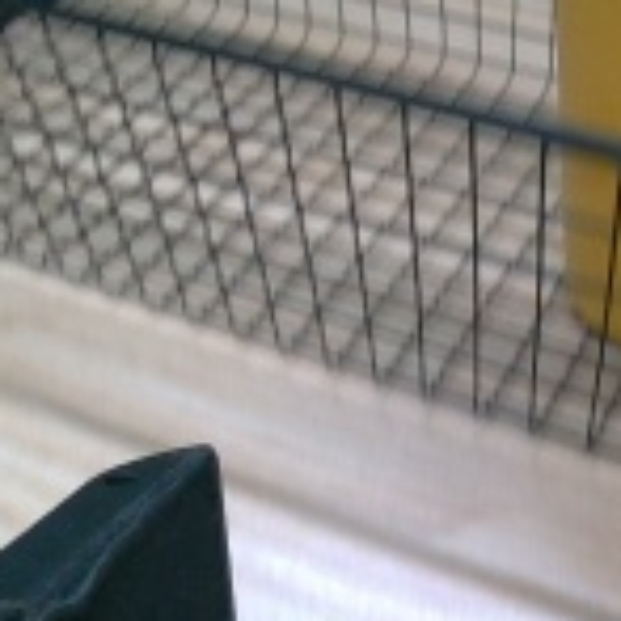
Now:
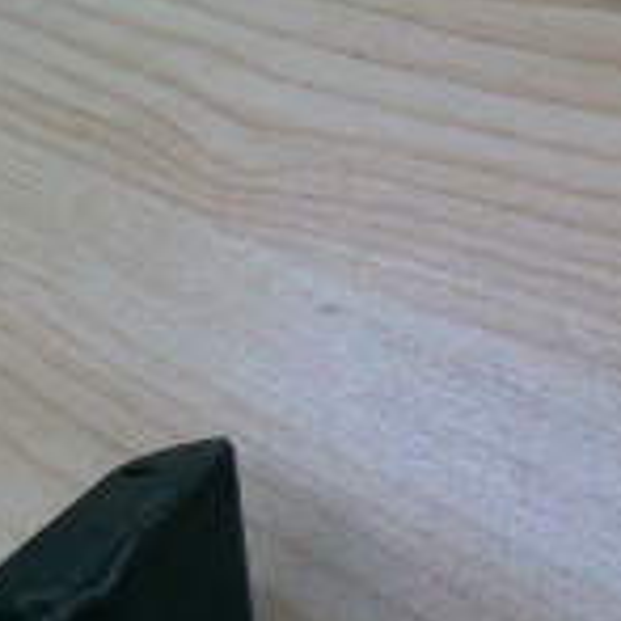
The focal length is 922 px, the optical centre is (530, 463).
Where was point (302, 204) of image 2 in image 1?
out of view
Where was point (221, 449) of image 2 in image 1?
on the gripper
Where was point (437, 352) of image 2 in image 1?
out of view
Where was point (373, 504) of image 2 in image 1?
out of view
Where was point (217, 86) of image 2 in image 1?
out of view
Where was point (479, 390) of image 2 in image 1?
out of view
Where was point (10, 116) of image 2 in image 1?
out of view
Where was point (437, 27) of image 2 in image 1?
out of view
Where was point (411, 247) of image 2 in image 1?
out of view
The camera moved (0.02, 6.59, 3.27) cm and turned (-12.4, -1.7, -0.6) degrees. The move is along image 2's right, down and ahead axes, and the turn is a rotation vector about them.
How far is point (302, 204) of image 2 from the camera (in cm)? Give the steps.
Match in image 1: out of view, so can't triangulate
Depth ≈ 13.0 cm
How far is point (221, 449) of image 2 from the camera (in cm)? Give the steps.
Match in image 1: it moves with the camera, so can't triangulate
Depth ≈ 8.6 cm
